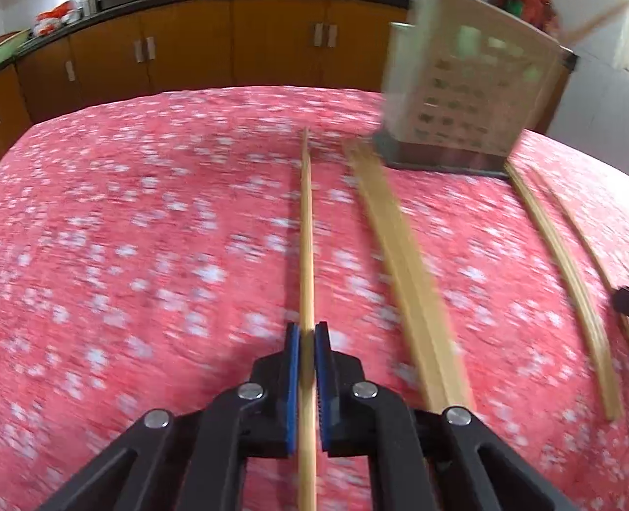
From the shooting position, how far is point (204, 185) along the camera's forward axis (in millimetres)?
192

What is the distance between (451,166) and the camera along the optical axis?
231 millimetres

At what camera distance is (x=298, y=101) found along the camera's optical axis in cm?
28.8

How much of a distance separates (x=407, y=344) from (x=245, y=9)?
1311 millimetres

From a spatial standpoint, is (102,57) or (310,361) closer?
(310,361)

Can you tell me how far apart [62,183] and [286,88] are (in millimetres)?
257

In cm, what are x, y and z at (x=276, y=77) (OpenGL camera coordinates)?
(-16.5, 78.7, -116.7)

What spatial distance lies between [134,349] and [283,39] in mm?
1312

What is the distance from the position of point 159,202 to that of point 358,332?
147 millimetres

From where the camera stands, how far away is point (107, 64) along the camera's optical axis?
90.9 centimetres

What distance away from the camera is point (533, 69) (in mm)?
152

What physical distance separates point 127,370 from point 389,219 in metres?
0.166

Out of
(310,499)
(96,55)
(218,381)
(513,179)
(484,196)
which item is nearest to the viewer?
(310,499)

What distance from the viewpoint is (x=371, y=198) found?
0.639ft

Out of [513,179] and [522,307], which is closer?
[522,307]

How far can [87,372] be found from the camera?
105 millimetres

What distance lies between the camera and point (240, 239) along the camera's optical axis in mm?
165

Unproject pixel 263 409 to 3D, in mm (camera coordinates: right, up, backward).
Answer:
(-13, -39, -70)

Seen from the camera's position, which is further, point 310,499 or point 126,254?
point 126,254

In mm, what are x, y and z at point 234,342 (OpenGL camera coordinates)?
(-35, -39, -127)

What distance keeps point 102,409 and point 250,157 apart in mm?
192

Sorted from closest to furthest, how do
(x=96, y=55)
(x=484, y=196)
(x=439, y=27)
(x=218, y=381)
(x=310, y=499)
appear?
1. (x=310, y=499)
2. (x=218, y=381)
3. (x=439, y=27)
4. (x=484, y=196)
5. (x=96, y=55)

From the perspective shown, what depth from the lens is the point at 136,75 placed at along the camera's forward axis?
1.001m
